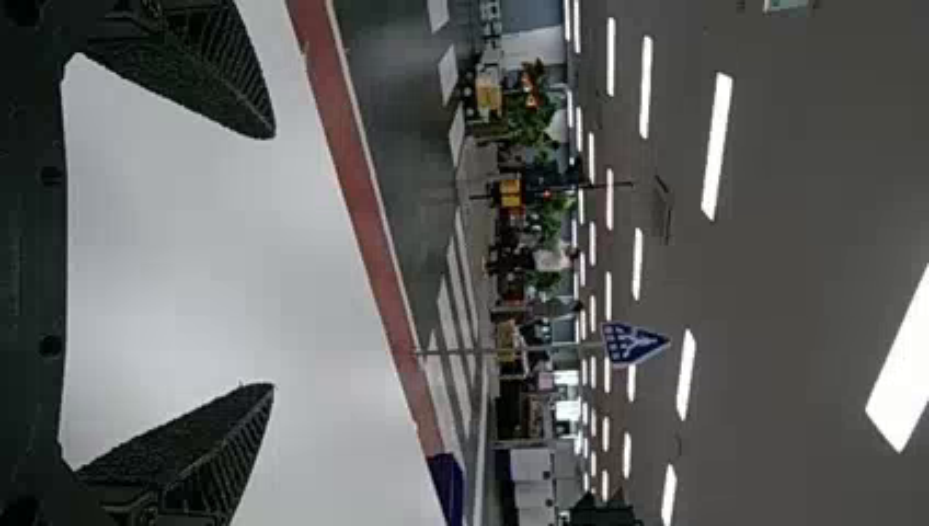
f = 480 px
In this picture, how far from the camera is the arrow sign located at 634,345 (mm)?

3595 mm.

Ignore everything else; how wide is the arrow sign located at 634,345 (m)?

0.407 m.

